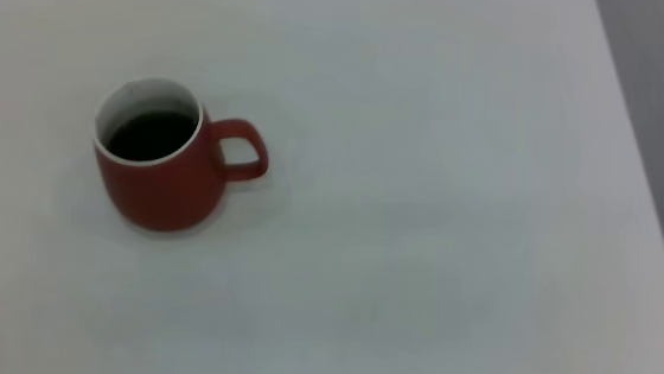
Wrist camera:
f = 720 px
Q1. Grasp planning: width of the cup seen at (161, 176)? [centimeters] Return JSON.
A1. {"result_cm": 9.7}

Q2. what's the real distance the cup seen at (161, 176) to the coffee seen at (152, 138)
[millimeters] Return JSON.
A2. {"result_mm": 67}

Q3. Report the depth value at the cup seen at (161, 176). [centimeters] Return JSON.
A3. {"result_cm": 50.9}

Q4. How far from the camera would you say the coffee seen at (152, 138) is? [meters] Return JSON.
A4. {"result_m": 0.563}

